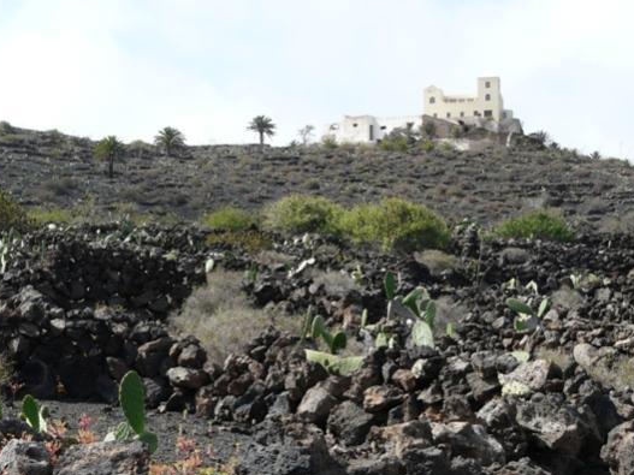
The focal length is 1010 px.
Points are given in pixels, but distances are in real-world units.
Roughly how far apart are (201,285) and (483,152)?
55947 millimetres

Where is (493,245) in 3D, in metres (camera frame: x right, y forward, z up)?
(5.91, 33.87, -0.28)

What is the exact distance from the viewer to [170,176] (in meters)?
59.2

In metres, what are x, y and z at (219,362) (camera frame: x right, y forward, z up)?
(-1.12, 11.66, -1.44)

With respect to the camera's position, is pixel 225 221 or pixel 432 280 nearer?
pixel 432 280

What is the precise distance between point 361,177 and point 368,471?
57710mm

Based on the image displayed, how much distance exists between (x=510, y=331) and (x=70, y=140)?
6102cm

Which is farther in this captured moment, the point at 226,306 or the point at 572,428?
the point at 226,306

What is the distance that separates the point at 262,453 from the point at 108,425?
3.82m

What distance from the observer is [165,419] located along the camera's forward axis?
30.0 ft

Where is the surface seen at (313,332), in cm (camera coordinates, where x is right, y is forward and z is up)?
(-4, 1141, -107)

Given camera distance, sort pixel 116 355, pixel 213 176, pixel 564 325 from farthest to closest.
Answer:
1. pixel 213 176
2. pixel 564 325
3. pixel 116 355

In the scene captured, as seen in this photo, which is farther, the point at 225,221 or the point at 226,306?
the point at 225,221

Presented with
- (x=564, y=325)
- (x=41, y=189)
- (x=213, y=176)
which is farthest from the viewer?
(x=213, y=176)

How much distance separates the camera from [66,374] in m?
10.9

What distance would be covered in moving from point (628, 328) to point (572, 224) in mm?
36712

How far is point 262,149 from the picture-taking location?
77037 mm

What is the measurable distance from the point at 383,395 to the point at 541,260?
74.4 feet

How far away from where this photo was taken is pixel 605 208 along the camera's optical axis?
55.5 metres

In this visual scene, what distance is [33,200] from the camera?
4908cm

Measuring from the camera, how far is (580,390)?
8.05 metres

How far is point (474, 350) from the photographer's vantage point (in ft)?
41.4

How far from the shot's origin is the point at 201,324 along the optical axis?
14602mm
